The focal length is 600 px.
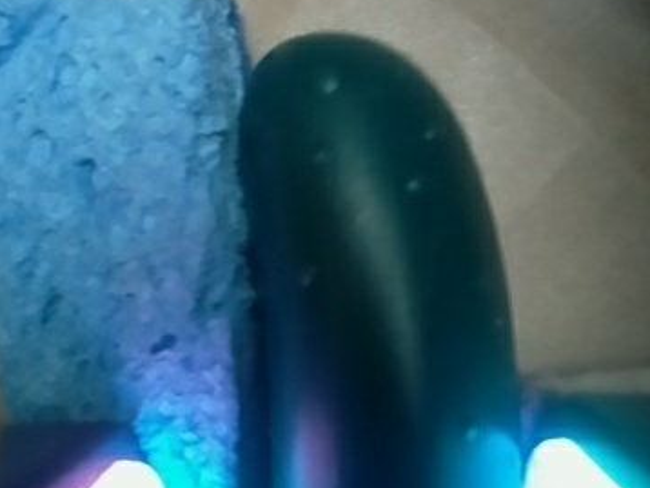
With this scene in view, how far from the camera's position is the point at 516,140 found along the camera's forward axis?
89 mm

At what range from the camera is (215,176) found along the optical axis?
0.070m

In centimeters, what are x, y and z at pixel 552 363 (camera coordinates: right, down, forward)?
(3.4, 1.8, 8.9)

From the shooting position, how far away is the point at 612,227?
3.55 inches

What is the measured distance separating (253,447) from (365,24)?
61 millimetres

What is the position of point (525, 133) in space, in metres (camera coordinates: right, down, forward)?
(0.030, -0.017, 0.089)

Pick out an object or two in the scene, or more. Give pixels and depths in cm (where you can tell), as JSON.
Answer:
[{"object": "blue sponge", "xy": [89, 253], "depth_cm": 7.0}, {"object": "plastic pickle", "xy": [374, 343]}]

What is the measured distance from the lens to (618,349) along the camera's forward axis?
90mm

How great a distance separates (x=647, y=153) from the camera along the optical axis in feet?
0.298

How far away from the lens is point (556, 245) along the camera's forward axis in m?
0.089

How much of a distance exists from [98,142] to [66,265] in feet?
0.050

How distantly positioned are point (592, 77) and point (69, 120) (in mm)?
75

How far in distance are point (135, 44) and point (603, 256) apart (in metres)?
0.072

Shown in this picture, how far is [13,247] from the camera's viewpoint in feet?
0.231

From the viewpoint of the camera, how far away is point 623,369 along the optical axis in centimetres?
8.9
